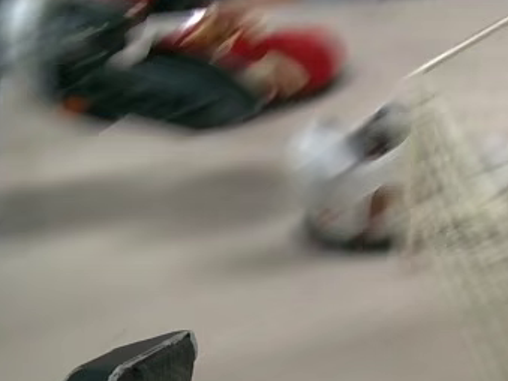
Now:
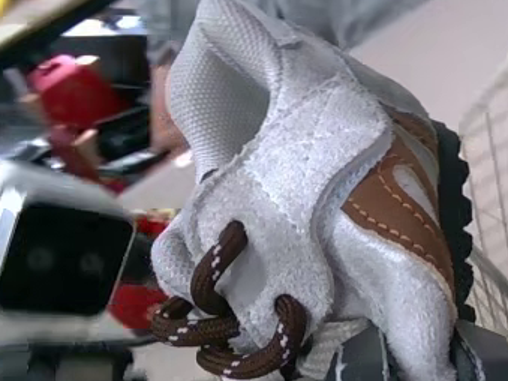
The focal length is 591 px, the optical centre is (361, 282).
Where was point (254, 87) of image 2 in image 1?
out of view
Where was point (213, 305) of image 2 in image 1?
out of view
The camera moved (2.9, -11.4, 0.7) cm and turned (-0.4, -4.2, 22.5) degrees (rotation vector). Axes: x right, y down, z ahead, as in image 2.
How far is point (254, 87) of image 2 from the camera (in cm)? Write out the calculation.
In image 1: out of view, so can't triangulate
Depth by eye ≈ 11.9 cm
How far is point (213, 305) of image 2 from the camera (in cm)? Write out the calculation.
In image 1: out of view, so can't triangulate
Depth by eye ≈ 10.6 cm
